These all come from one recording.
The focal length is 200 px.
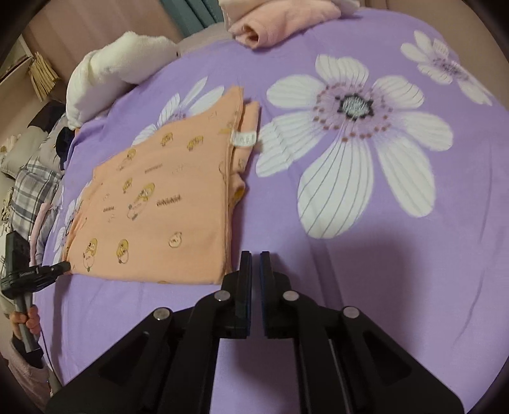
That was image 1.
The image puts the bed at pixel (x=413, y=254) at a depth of 9.4 cm.
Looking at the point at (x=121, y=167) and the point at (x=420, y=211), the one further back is the point at (x=121, y=167).
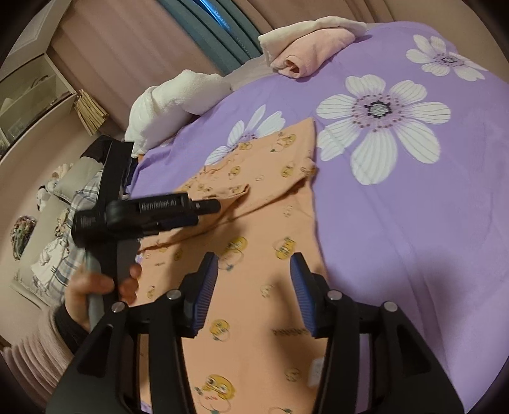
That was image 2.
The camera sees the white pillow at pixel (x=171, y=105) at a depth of 48.8 cm.
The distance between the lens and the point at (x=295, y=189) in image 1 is 14.7 cm.
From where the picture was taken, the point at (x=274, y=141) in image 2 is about 32.1 cm away.
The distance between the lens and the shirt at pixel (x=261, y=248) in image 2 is 20.3 cm.
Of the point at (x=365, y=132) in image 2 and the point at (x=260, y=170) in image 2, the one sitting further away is the point at (x=260, y=170) in image 2.
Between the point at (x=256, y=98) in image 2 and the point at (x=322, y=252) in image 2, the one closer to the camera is the point at (x=322, y=252) in image 2.
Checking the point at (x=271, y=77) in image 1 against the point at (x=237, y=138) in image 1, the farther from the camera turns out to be the point at (x=271, y=77) in image 1.
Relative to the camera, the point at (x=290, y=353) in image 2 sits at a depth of 12.1 cm.
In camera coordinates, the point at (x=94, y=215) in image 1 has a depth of 24.0 cm.
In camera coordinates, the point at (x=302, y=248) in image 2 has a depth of 17.1 cm.
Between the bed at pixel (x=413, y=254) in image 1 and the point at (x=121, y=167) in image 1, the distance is 39.8 cm.
